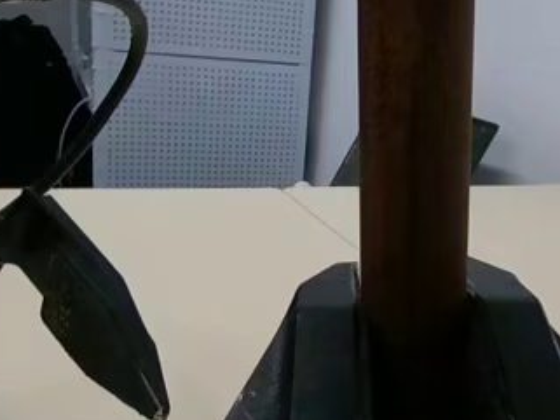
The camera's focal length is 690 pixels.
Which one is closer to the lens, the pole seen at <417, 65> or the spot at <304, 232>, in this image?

The pole seen at <417, 65>

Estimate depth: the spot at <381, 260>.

About 7.4 cm

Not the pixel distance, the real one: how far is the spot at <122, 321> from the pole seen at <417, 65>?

About 12.0 cm

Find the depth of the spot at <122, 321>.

About 17.0 cm

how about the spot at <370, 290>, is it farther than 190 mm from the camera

Nope

